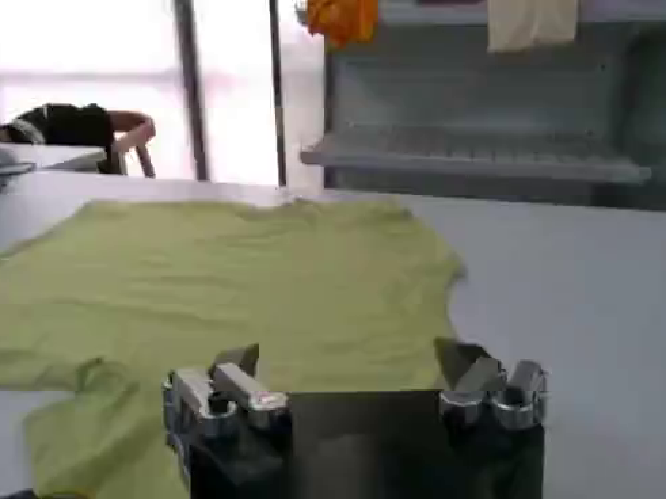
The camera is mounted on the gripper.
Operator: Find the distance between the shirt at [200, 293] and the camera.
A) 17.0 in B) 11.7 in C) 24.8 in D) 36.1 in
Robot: A
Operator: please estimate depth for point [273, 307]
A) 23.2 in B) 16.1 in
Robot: B
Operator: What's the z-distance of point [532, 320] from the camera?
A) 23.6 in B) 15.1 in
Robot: B
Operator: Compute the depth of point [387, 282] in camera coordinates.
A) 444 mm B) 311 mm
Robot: A
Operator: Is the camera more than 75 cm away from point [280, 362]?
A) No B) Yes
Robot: A
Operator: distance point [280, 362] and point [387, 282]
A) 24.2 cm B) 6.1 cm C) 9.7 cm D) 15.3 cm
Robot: D
